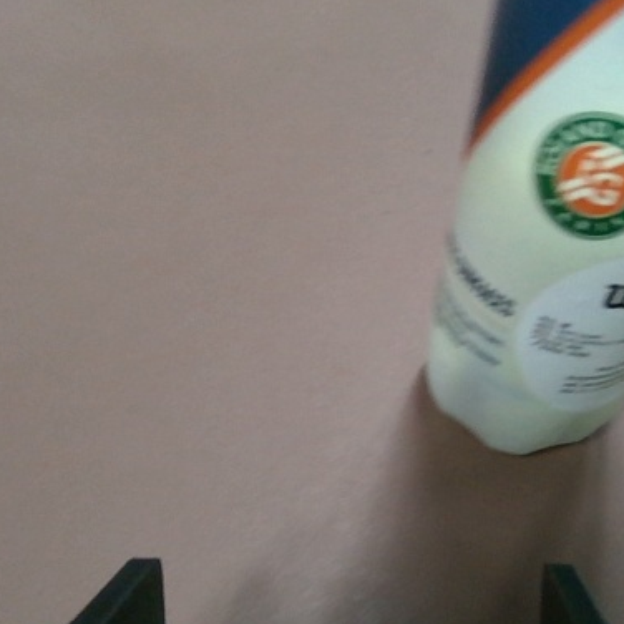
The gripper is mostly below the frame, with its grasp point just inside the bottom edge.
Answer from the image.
- How much should the claw move across and up or down to aim at the can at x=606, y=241? Answer in a sentence.
- To line the gripper up with the can, it should move 57 mm right and 91 mm up.
